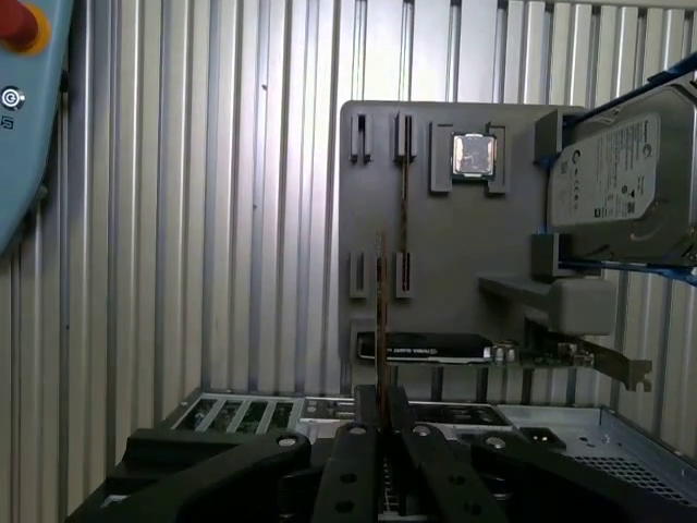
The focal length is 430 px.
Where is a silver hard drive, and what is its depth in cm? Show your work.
Position in the image: (621, 175)
Opposite edges: (622, 105), (622, 262)
Size in the image = 262 - 105 = 157 px
Physical size ≈ 9.7 cm
Distance from the camera = focal length · physical size / size in the image = 430 · 9.7 / 157 = 26.6 cm
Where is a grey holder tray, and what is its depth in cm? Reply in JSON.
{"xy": [436, 274], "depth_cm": 35.6}
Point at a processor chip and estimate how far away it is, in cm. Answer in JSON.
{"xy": [476, 153], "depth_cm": 34.0}
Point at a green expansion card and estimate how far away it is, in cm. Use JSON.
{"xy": [436, 349], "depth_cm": 28.8}
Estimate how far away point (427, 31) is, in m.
0.35
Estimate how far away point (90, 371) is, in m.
0.36
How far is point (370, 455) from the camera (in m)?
0.10
